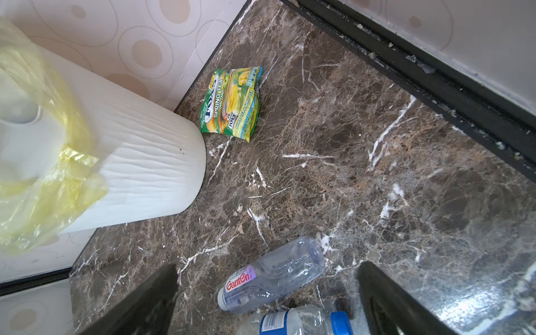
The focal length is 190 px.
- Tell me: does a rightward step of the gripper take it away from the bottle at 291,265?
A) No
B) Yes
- A
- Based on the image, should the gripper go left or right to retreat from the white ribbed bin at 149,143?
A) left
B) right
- B
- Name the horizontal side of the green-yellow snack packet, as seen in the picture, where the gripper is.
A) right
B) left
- A
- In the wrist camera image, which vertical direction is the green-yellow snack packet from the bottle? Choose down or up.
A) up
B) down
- A
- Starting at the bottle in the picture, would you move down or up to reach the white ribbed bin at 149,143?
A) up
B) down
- A
